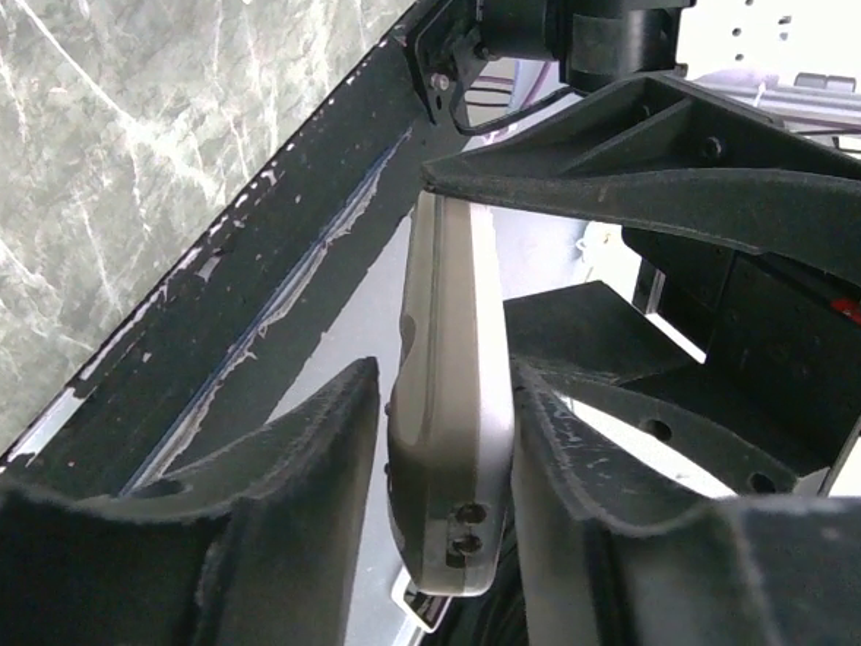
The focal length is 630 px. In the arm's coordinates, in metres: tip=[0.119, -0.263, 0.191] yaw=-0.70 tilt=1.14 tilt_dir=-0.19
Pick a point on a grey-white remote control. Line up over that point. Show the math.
Grey-white remote control: pixel (448, 383)
Where the gripper would land: (4, 246)
Gap right in the picture ≈ -0.028 m (measured parallel to the ground, though from here the point appears right of the landing spot)
Gap up in the picture ≈ 0.017 m (measured parallel to the ground, though from here the point appears below the landing spot)
Picture right, in the arm's axes = (cos(yaw), sin(yaw)) = (cos(-0.70), sin(-0.70)) = (0.765, -0.644)
Picture up, in the arm's axes = (-sin(yaw), cos(yaw)) = (0.644, 0.765)
Move = gap right × picture right + gap up × picture up = -0.028 × (0.765, -0.644) + 0.017 × (0.644, 0.765) = (-0.010, 0.031) m
Goal = tip + move = (0.119, -0.263) + (-0.010, 0.031) = (0.109, -0.232) m
Length of the move = √((-0.010)² + 0.031²) = 0.033 m
Lined up before moving (within 0.02 m)? 0.033 ≥ 0.02, so no
